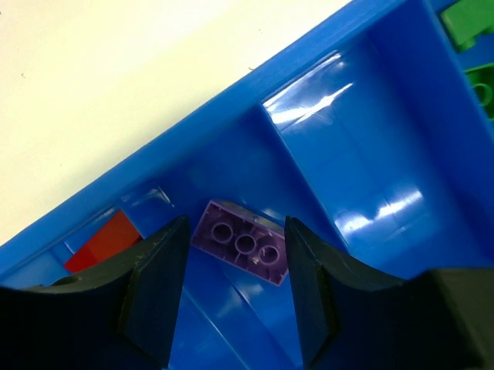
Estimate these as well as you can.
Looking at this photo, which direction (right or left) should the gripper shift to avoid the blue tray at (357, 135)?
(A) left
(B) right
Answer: (A)
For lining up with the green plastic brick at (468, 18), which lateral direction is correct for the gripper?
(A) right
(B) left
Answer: (A)
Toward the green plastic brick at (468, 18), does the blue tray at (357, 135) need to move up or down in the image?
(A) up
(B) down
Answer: (A)
